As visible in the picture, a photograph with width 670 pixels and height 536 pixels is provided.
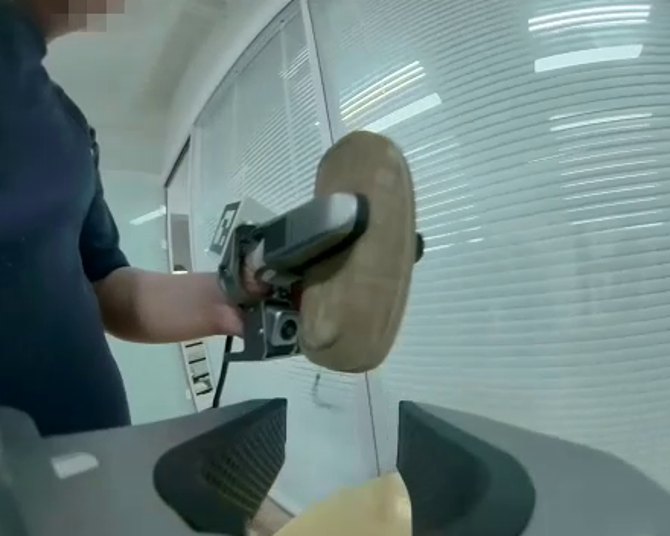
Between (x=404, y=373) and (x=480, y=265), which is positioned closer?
(x=480, y=265)

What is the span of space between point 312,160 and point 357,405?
0.680m

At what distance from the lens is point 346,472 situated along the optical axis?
0.550 metres

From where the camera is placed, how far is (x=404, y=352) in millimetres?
466

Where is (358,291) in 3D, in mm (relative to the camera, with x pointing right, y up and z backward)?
(12, -12, -120)

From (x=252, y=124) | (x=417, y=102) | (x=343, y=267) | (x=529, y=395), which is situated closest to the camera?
(x=343, y=267)

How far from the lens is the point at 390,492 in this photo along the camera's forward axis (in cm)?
31.3

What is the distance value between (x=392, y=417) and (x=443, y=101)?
2.357 feet

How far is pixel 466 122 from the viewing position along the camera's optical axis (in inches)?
14.68

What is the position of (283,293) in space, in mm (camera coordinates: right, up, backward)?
(-43, -21, -190)

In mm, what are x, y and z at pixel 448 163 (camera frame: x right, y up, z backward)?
(217, 206, -403)

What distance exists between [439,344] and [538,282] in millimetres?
219

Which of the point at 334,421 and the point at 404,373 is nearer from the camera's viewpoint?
the point at 404,373

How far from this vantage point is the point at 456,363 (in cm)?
39.6

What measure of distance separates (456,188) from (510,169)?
105 mm

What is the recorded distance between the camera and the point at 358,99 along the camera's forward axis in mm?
524

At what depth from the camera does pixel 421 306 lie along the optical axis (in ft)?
1.461

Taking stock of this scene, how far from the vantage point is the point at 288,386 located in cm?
71.1

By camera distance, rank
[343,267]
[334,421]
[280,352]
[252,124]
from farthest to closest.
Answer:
1. [252,124]
2. [334,421]
3. [280,352]
4. [343,267]

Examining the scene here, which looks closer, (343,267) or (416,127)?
(343,267)

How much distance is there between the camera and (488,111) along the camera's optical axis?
0.344 metres

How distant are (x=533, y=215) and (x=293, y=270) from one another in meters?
0.407

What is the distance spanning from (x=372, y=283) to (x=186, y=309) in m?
0.204
